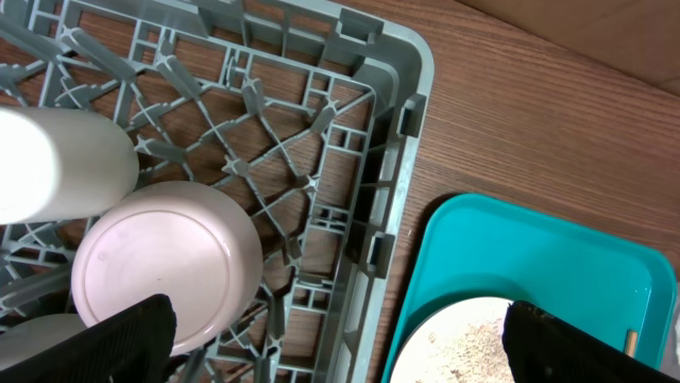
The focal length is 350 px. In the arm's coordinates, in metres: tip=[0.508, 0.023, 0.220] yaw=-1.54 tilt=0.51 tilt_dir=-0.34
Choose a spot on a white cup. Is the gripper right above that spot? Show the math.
White cup: at (69, 164)
Where the gripper would land: (291, 237)
Gap right in the image ≈ -0.121 m
Gap up in the image ≈ 0.049 m
Image right, in the arm's axes = (cos(yaw), sin(yaw)) = (cos(-1.54), sin(-1.54)) = (0.031, -1.000)
Image up, in the arm's axes = (-sin(yaw), cos(yaw)) = (1.000, 0.031)
Move = gap right · image right + gap up · image up = -0.121 · (0.031, -1.000) + 0.049 · (1.000, 0.031) = (0.045, 0.123) m
Goal = tip + move = (0.508, 0.023) + (0.045, 0.123) = (0.553, 0.146) m
Distance to move = √(0.045² + 0.123²) = 0.131 m
Lined up (within 0.02 m)? 0.131 ≥ 0.02, so no
